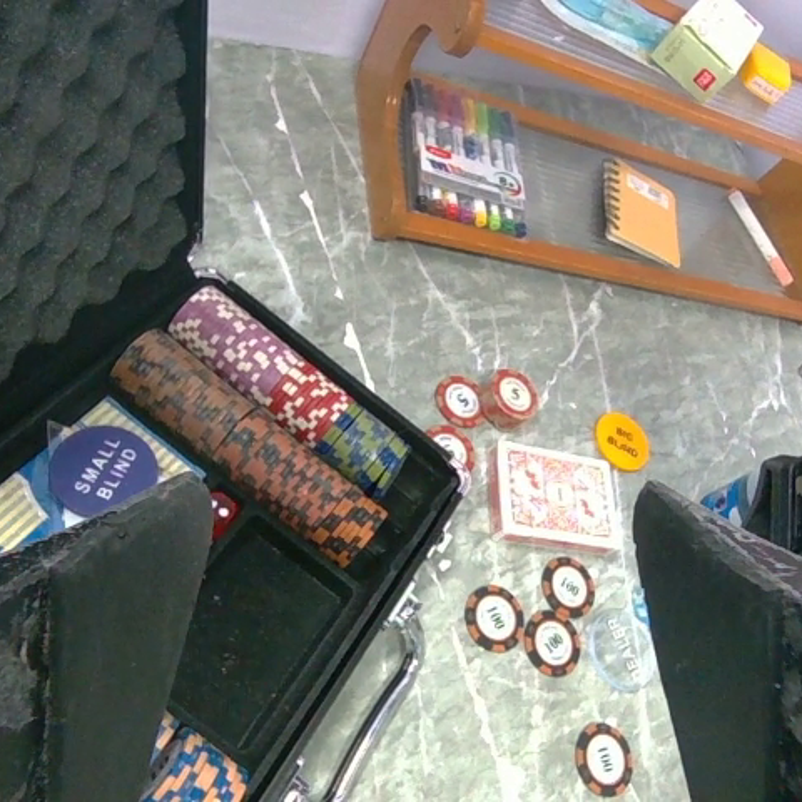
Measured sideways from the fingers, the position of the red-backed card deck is 73 millimeters to the right.
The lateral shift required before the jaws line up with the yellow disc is 136 millimeters to the right.
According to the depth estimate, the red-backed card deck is 486 millimeters from the camera.
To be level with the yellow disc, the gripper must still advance 253 millimeters.
